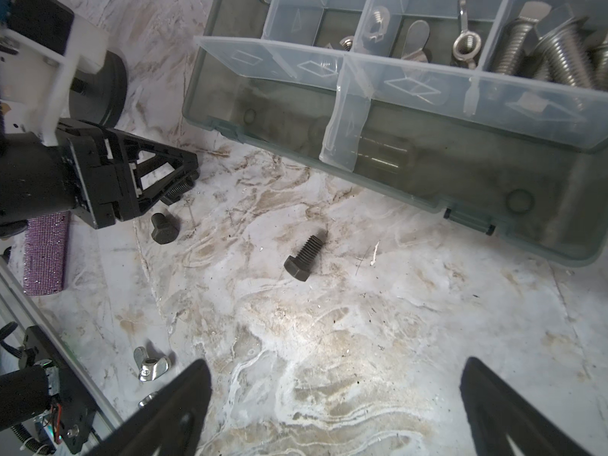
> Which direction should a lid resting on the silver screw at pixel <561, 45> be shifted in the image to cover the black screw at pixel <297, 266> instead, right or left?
left
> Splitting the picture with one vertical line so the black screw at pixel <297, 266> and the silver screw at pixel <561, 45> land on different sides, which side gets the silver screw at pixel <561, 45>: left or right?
right
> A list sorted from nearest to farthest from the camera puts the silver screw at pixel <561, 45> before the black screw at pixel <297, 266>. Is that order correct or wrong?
correct
